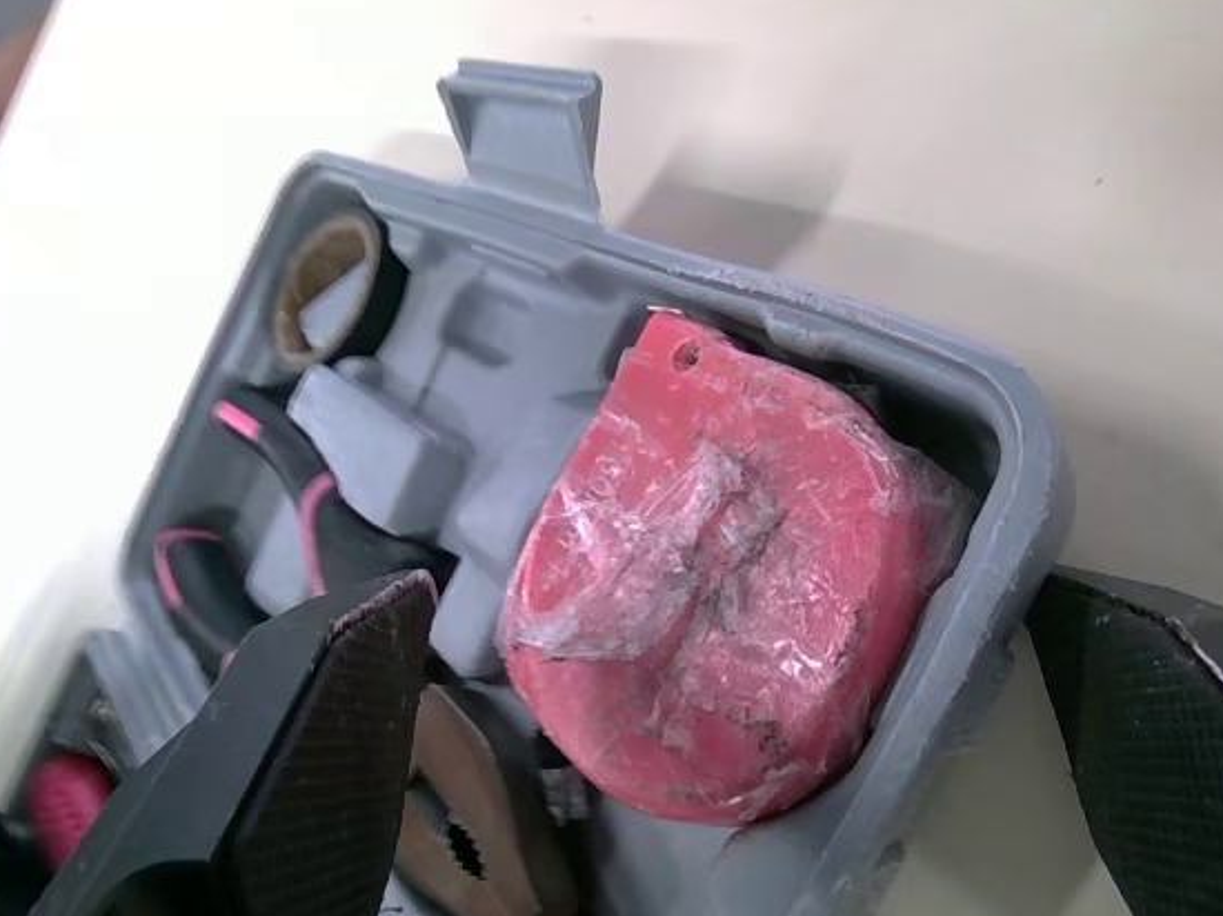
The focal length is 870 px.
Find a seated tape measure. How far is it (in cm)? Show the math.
Position in the image: (714, 570)
Edges: (611, 797), (828, 383)
Size in pixels = sqrt((828 - 611)**2 + (797 - 383)**2) = 467 px
Real size ~ 5.3 cm
Depth = focal length * real size / size in pixels = 870 * 5.3 / 467 = 9.9 cm
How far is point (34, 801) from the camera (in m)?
0.21
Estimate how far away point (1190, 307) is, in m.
0.09
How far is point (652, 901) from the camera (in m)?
0.11
